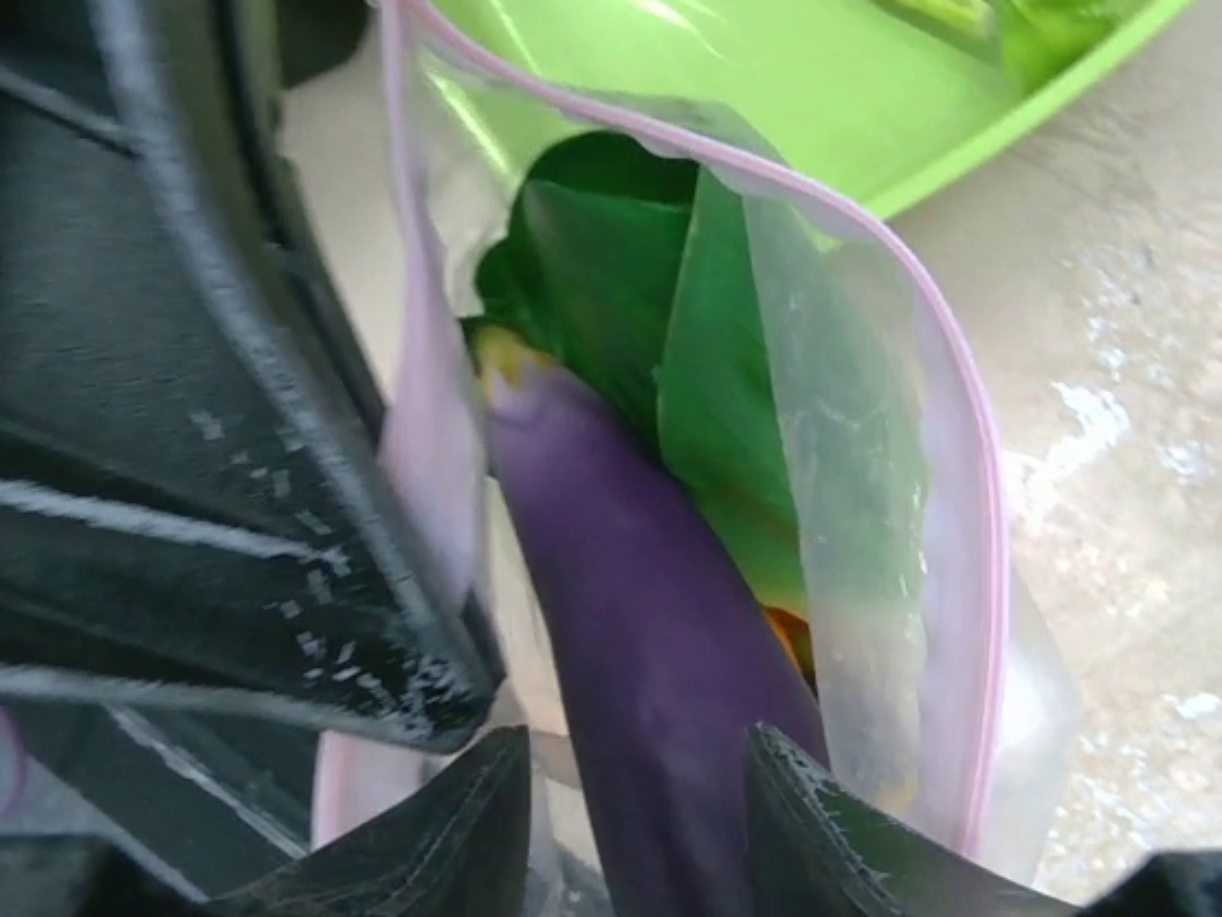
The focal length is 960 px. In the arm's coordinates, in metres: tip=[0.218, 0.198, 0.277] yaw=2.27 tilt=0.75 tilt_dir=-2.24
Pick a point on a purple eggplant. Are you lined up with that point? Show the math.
Purple eggplant: at (675, 671)
Spot straight below the gripper: (636, 738)
Error right in the image: about 0.005 m
Error up in the image: about 0.010 m
Image right, in the arm's axes = (cos(yaw), sin(yaw)) = (cos(2.27), sin(2.27)) = (-0.644, 0.765)
Image up, in the arm's axes = (-sin(yaw), cos(yaw)) = (-0.765, -0.644)
Move = error right * image right + error up * image up = 0.005 * (-0.644, 0.765) + 0.010 * (-0.765, -0.644) = (-0.011, -0.003) m
Target = tip + move = (0.218, 0.198) + (-0.011, -0.003) = (0.207, 0.195) m
Distance to move = sqrt((-0.011)^2 + (-0.003)^2) = 0.011 m
Lined up (within 0.02 m)? 0.011 < 0.02, so yes
